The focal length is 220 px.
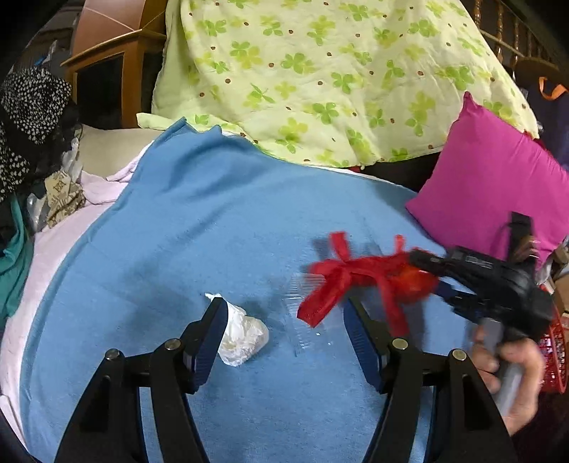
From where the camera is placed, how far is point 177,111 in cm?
66.5

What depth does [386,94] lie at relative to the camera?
1.929 feet

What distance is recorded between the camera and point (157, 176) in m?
0.393

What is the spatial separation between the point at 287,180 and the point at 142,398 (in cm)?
50.0

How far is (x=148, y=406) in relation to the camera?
5.43 inches

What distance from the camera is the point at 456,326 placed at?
0.849 ft

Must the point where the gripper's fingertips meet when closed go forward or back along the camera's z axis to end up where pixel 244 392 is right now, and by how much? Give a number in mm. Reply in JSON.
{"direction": "forward", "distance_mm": 45}

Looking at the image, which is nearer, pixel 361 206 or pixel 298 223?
pixel 298 223

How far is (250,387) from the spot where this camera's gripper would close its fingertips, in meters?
0.122

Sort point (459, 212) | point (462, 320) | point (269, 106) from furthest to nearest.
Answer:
1. point (269, 106)
2. point (459, 212)
3. point (462, 320)

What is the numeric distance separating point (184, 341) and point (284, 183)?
17.91 inches

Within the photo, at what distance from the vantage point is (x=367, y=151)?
0.720 meters

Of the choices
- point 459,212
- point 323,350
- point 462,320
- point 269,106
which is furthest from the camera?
point 269,106

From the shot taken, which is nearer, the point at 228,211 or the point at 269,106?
the point at 228,211

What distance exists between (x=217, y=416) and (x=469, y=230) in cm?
52.1

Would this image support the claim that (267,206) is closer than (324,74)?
Yes

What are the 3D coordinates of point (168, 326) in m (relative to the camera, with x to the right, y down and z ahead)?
(-0.130, 0.091, 0.208)

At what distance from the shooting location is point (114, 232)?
29.2cm

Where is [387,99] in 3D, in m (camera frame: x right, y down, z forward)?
(0.373, -0.522, 0.594)

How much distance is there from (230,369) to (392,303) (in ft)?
0.615

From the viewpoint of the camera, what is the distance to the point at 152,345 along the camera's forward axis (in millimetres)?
187

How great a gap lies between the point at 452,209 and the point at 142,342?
58.1 cm

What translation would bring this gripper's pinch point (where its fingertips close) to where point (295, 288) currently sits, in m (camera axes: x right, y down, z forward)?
(0.015, 0.022, 0.147)

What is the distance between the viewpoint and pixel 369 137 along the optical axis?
71.6cm

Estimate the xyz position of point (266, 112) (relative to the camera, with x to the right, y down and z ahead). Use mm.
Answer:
(-57, -437, 626)

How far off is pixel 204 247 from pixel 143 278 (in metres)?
0.100

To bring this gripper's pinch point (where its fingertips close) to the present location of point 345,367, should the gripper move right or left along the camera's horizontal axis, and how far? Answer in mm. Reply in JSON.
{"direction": "right", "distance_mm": 67}
